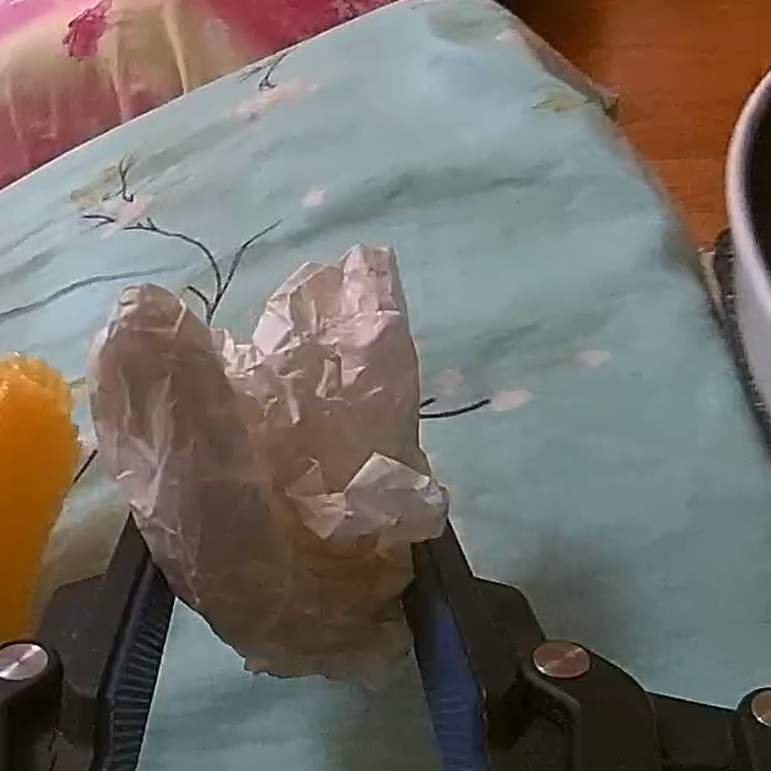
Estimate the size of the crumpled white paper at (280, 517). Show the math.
True span ≈ 5.0 cm
Edge pixels: (245, 342), (313, 676)
Span in pixels = √((313 − 245)² + (676 − 342)²) = 341 px
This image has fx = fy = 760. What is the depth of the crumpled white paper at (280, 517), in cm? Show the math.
Depth = focal length × true span / span in pixels = 760 × 5.0 / 341 = 11.1 cm
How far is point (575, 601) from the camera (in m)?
0.136
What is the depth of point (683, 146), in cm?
88.1
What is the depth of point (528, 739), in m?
0.068
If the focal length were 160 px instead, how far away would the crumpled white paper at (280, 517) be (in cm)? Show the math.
Depth = focal length × true span / span in pixels = 160 × 5.0 / 341 = 2.3 cm
